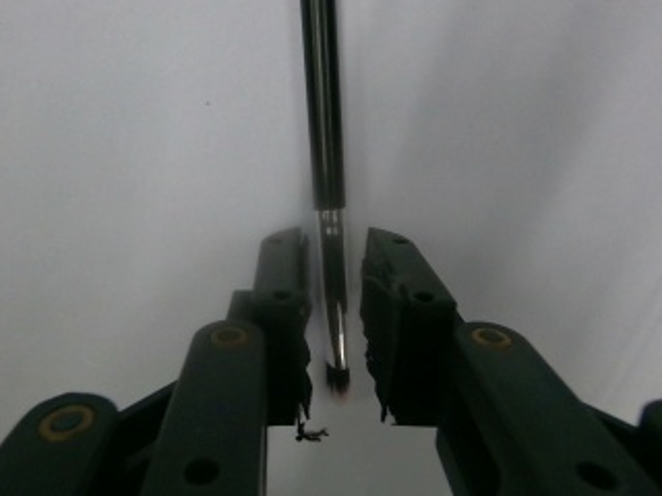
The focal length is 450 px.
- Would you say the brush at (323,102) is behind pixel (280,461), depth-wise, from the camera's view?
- No
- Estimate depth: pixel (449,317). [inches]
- 2.8 in
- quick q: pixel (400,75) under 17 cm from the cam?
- Yes
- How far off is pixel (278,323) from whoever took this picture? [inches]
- 2.9 in
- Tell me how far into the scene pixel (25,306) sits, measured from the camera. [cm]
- 10.7 cm
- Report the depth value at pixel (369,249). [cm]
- 10.5 cm
